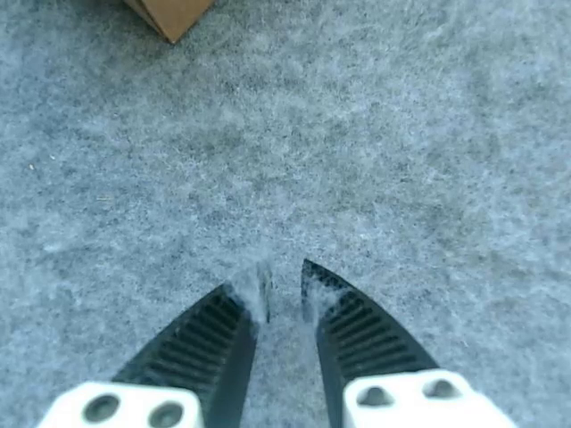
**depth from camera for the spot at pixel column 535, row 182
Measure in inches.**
roughly 5.1 in

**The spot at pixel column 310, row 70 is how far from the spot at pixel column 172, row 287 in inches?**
roughly 3.5 in

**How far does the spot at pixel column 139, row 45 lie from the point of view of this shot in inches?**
roughly 5.8 in

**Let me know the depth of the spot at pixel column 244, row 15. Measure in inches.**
roughly 5.6 in

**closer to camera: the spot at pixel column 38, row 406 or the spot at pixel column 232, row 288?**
the spot at pixel column 232, row 288

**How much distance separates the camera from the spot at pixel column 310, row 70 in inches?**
roughly 5.5 in

